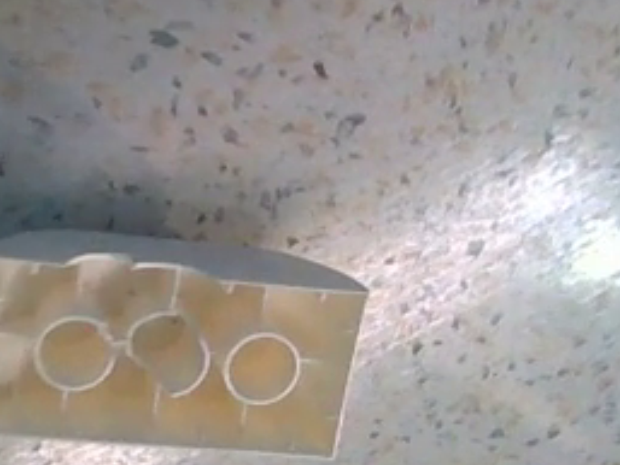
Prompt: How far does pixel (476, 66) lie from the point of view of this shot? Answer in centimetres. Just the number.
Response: 18.2

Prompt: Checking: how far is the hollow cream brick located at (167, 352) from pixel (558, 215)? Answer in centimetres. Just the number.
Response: 8.5

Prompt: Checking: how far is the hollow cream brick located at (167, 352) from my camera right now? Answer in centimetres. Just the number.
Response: 15.7

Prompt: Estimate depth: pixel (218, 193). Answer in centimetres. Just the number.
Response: 17.4

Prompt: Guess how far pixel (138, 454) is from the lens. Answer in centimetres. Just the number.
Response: 18.5

